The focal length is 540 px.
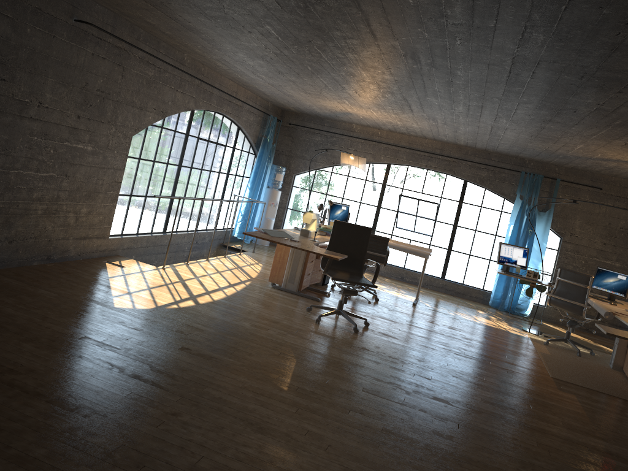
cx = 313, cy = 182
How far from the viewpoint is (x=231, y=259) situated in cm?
773

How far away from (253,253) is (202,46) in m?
3.78

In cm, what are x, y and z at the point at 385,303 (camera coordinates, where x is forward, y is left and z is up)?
(716, -95, -159)

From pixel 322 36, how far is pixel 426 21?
1.14 meters

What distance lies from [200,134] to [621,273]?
31.3 meters

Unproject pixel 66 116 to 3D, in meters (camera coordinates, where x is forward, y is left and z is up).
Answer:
(5.02, 2.30, 0.61)

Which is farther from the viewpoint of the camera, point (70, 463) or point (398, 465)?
point (398, 465)

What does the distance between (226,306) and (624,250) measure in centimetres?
664

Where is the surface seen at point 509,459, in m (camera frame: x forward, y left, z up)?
(3.29, -1.19, -1.68)

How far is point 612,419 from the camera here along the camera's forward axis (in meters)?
4.51

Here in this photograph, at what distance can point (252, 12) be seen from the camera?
4.15 m

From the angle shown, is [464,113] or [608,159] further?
[608,159]

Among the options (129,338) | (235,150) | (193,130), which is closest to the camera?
(129,338)

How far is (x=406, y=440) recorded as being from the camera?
3.21 m

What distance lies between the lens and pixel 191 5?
4.37 metres

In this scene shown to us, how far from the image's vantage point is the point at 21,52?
439cm

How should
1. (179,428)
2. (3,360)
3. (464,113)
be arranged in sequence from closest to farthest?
(179,428) < (3,360) < (464,113)

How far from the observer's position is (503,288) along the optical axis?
8820mm

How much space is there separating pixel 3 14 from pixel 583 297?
6.86 m

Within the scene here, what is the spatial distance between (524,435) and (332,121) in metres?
6.92

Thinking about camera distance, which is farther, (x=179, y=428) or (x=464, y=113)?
(x=464, y=113)

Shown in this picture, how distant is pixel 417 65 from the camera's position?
4.56m

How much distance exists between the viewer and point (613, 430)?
4.26 m
